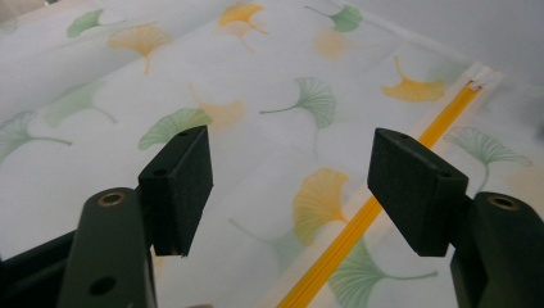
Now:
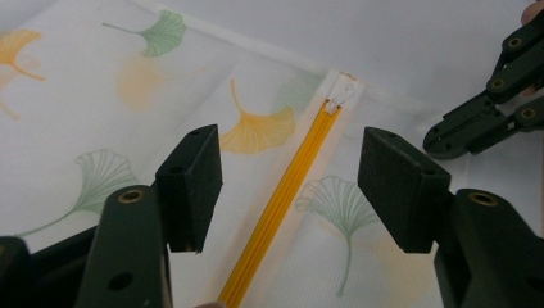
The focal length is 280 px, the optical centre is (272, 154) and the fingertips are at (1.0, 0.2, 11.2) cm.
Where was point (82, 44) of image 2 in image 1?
[291, 17]
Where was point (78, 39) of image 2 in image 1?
[288, 13]
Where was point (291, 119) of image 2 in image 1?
[442, 88]
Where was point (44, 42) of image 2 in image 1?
[266, 13]
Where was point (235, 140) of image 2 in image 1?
[399, 92]
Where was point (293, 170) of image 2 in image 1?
[442, 118]
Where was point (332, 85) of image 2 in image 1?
[476, 72]
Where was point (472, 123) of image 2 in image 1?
out of view
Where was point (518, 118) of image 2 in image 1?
out of view
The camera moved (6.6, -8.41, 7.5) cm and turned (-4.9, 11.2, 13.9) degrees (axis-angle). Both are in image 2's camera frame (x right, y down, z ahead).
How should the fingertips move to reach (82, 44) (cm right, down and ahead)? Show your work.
In image 1: (291, 17)
Lens distortion: small
Without the rotation = (291, 17) rotated by (4.9, -11.2, -13.9) degrees = (197, -10)
Parallax in x = 197 − 82 = 115 px
Pixels from centre = 197 − 272 = -75 px
Depth = (focal length × move right − pixels from centre × move ahead) ÷ parallax = (280 × 6.6 − (-75) × 7.5) ÷ 115 = (1848 − (-562.5)) ÷ 115 = 2410.5 ÷ 115 = 21.0 cm
Right of the camera ≈ -14.4 cm
Down from the camera ≈ -8.4 cm
From the fingertips = (right, down, depth) − fingertips = (-14.4, -8.4, 21.0) − (1.0, 0.2, 11.2) = (-15.4, -8.6, 9.8) cm
Between the fingers? no
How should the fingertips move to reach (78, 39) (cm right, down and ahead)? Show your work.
In image 1: (288, 13)
Lens distortion: small
Without the rotation = (288, 13) rotated by (4.9, -11.2, -13.9) degrees = (193, -14)
Parallax in x = 193 − 78 = 115 px
Pixels from centre = 193 − 272 = -79 px
Depth = (focal length × move right − pixels from centre × move ahead) ÷ parallax = (280 × 6.6 − (-79) × 7.5) ÷ 115 = (1848 − (-592.5)) ÷ 115 = 2440.5 ÷ 115 = 21.2 cm
Right of the camera = (x − centre x) × depth ÷ focal length = (78 − 272) × 21.2 ÷ 280 = -14.7 cm
Down from the camera = (y − centre y) × depth ÷ focal length = (39 − 154) × 21.2 ÷ 280 = -8.7 cm
From the fingertips = (right, down, depth) − fingertips = (-14.7, -8.7, 21.2) − (1.0, 0.2, 11.2) = (-15.7, -8.9, 10.0) cm
Between the fingers? no
